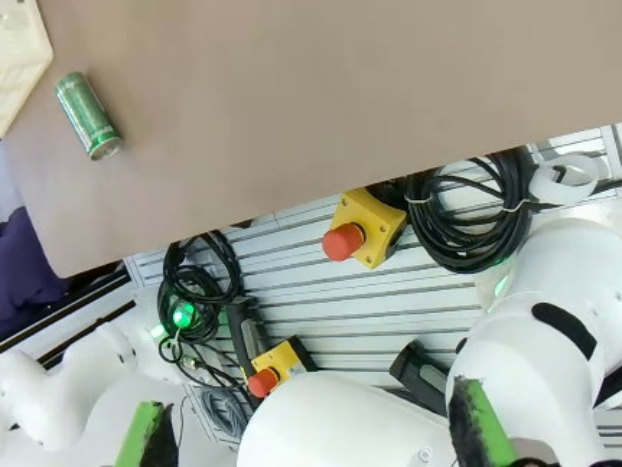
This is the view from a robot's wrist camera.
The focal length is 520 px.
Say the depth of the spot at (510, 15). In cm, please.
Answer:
34.5 centimetres
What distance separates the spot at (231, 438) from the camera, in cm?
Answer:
109.8 centimetres
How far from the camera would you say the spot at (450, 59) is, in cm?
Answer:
38.9 centimetres
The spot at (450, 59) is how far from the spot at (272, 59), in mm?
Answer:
189 millimetres
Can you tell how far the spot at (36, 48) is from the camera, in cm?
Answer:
74.4 centimetres
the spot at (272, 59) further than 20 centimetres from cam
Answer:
yes
